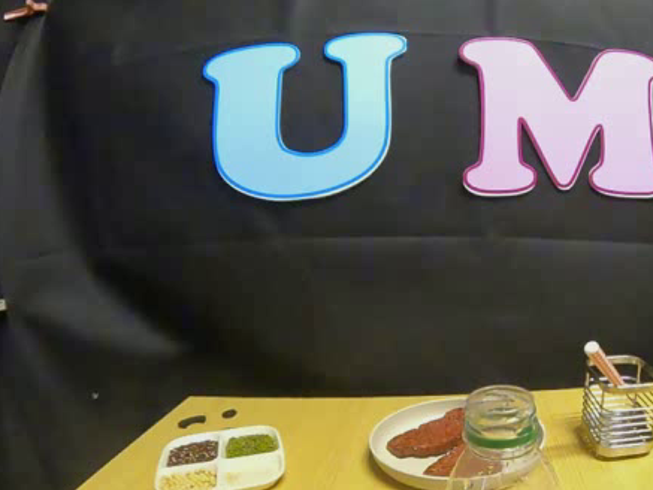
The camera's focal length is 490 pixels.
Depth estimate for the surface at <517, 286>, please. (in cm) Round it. 66cm
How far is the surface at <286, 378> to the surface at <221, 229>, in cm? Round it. 28cm
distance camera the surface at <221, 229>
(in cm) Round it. 74cm
